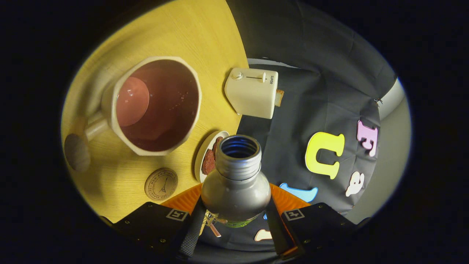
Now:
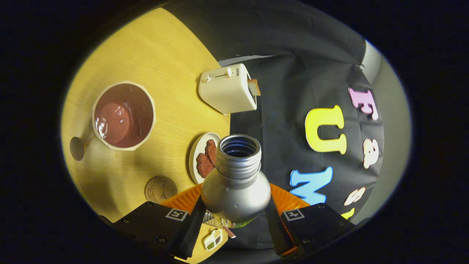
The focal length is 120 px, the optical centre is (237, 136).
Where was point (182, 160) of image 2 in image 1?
[191, 153]
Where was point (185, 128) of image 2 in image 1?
[202, 121]
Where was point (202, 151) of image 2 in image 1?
[210, 148]
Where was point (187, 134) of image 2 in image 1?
[202, 128]
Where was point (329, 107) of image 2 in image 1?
[334, 134]
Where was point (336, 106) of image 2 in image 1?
[341, 135]
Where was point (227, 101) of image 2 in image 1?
[249, 103]
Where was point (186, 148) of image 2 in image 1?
[197, 142]
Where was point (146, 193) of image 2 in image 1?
[147, 185]
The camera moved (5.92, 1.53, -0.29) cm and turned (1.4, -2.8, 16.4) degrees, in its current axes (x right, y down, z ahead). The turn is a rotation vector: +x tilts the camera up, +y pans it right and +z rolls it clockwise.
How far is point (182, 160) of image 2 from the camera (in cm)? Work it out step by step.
Match in image 1: (191, 153)
Lens distortion: too large to triangulate
Estimated depth ≈ 28.5 cm
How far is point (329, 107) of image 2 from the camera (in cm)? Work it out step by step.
Match in image 1: (334, 134)
Lens distortion: too large to triangulate
Estimated depth ≈ 58.6 cm
